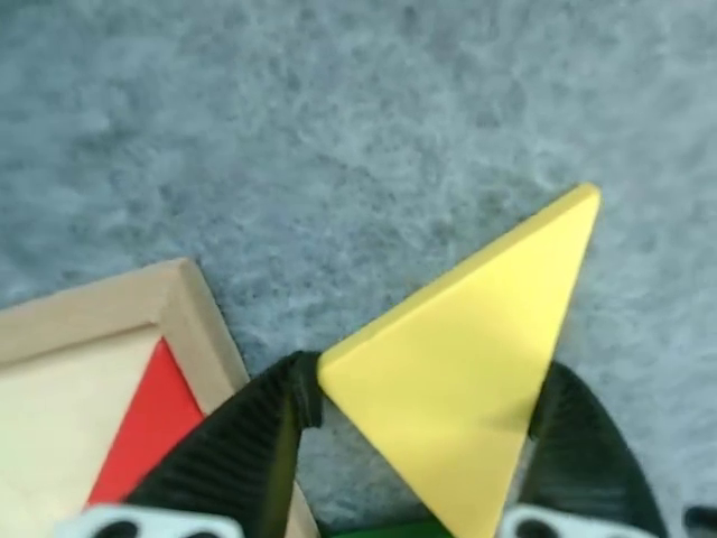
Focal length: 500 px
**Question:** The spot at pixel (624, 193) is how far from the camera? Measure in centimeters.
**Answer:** 10.1 cm.

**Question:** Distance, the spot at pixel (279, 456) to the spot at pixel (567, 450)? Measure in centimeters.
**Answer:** 5.1 cm.

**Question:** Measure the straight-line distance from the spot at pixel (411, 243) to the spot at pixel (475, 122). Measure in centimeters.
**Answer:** 2.7 cm.

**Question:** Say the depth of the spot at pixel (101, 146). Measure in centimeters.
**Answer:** 10.1 cm.

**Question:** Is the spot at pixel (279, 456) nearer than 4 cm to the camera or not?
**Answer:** No.

